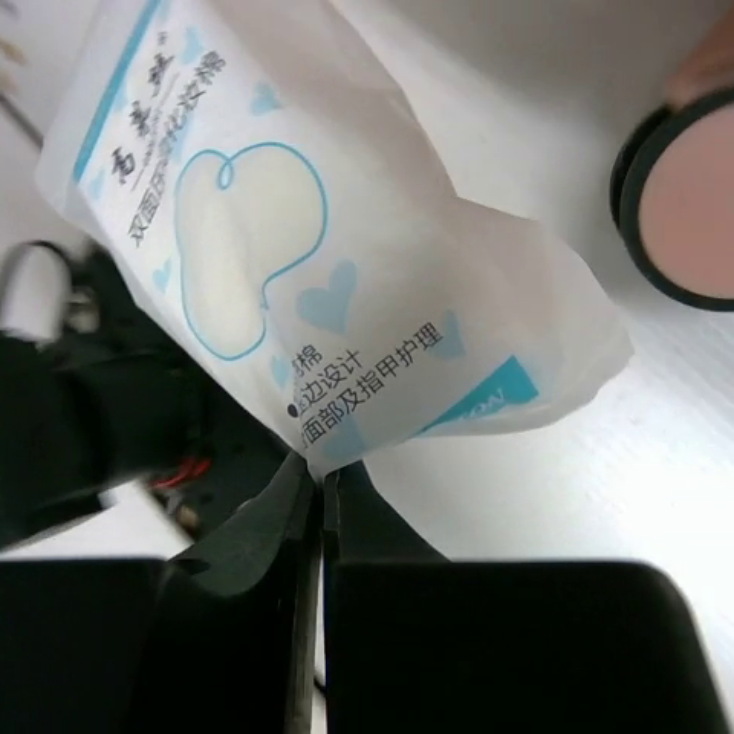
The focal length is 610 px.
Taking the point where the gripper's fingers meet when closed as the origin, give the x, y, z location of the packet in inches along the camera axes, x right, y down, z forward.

-0.1, -1.6, -1.3

